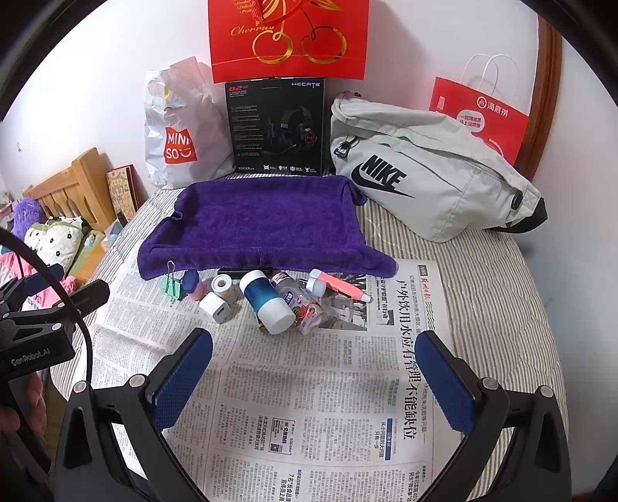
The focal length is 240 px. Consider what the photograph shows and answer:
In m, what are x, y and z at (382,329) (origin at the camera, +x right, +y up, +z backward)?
(0.086, -0.084, -0.283)

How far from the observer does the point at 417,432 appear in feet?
0.633

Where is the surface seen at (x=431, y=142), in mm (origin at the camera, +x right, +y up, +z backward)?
(196, 201, -326)

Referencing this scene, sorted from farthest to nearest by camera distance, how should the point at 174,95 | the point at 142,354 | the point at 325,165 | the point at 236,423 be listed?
the point at 325,165 → the point at 174,95 → the point at 142,354 → the point at 236,423

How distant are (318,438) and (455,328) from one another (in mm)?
228

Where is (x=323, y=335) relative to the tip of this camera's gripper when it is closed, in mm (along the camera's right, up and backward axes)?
(10, -52, -150)

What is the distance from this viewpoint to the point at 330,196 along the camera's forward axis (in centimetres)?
45.6

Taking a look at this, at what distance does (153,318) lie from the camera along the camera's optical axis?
277mm

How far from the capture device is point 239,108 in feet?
1.355

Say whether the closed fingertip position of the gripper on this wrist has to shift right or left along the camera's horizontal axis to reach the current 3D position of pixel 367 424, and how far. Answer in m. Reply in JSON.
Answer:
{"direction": "right", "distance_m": 0.054}

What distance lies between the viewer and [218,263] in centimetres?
33.1

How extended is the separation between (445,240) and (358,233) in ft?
0.588

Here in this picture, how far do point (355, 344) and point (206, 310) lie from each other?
18.8 cm

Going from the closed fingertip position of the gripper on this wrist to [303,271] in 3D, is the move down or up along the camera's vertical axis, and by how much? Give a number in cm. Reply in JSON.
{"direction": "up", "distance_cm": 2.4}

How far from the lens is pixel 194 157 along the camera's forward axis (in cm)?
43.5

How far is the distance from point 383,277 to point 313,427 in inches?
8.73

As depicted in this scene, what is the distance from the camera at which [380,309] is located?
0.301 metres

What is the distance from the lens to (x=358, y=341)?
0.273m

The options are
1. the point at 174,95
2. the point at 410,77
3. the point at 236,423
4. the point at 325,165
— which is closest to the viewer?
the point at 236,423

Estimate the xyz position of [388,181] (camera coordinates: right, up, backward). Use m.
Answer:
(0.131, 0.144, -0.392)

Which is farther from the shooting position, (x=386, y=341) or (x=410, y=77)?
(x=410, y=77)

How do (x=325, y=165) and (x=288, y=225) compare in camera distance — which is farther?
(x=325, y=165)

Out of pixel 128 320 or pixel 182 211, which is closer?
pixel 128 320

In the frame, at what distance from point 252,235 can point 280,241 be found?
0.171 feet

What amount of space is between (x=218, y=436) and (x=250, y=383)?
0.074 metres

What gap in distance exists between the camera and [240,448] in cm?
17.9

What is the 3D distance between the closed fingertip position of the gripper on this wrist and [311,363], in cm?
14.1
